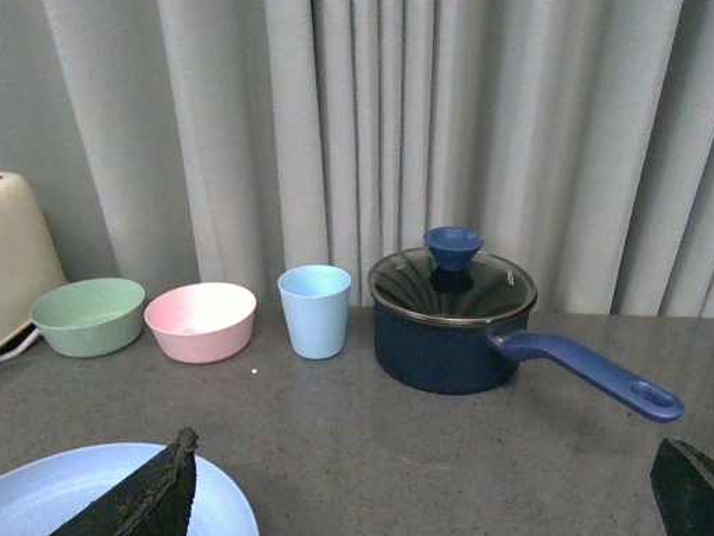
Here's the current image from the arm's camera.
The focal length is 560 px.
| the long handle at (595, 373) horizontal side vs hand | Right |
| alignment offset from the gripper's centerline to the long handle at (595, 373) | 6.0 inches to the right, 6.3 inches down |
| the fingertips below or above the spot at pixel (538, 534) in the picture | Above |
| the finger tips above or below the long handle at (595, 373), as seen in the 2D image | Below |
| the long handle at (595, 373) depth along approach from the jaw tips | 10.2 inches |
